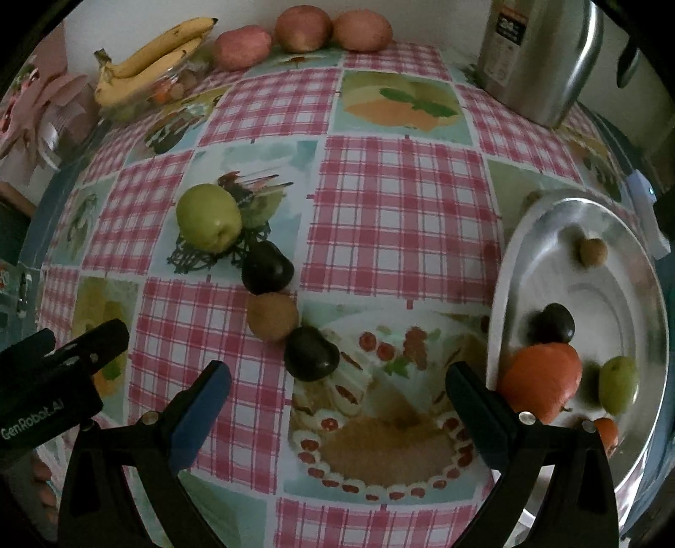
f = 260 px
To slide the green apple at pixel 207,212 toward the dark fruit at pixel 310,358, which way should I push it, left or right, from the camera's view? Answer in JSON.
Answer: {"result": "right"}
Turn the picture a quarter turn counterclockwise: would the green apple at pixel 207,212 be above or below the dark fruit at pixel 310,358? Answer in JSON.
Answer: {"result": "below"}
